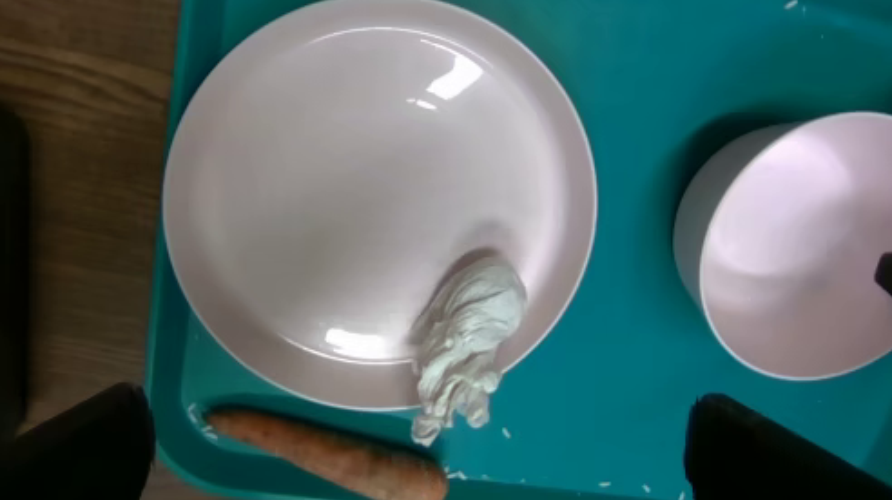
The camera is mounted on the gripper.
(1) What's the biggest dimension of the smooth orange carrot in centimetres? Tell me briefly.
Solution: 12.0 cm, roughly.
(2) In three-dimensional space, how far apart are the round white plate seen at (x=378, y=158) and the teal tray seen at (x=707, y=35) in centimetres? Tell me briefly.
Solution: Around 16.1 cm.
